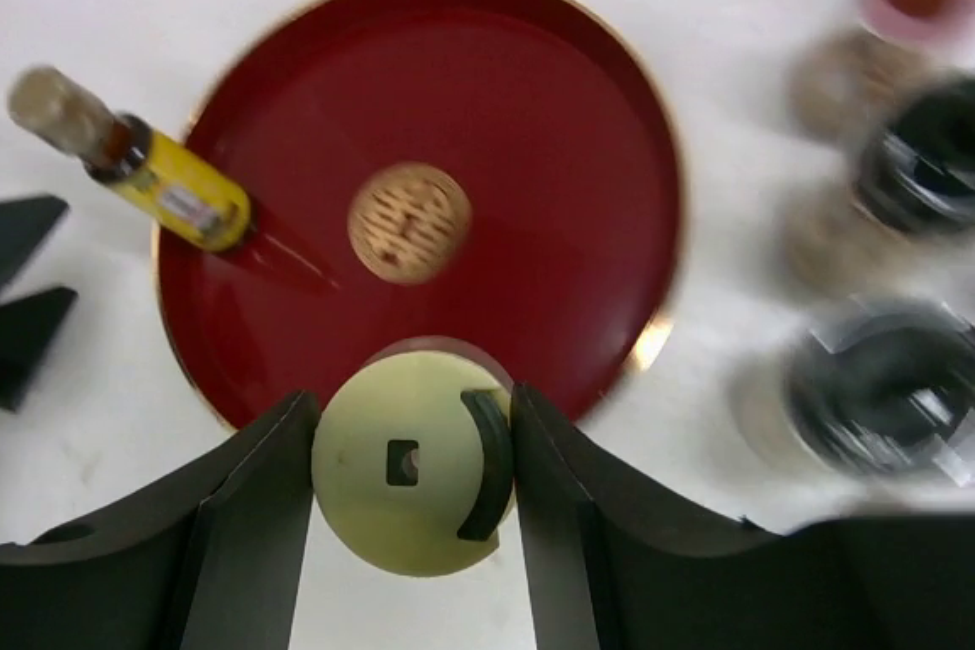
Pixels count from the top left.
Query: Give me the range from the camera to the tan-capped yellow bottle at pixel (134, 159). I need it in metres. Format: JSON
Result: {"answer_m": 0.307}
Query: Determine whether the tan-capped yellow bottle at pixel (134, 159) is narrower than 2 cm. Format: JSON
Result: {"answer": false}
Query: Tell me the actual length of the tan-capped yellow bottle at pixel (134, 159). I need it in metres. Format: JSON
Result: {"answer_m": 0.143}
